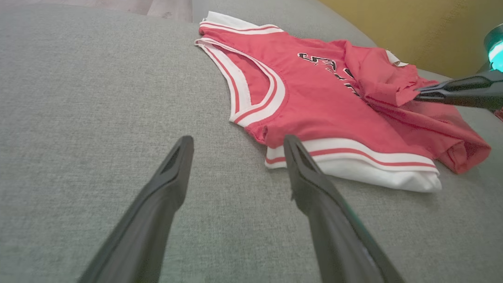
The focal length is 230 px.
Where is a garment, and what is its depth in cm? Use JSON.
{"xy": [319, 91], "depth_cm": 23.6}
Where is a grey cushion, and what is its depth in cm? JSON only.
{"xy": [78, 85], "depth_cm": 18.8}
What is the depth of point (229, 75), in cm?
24.2
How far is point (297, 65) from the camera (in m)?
0.271
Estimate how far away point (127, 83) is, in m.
0.202
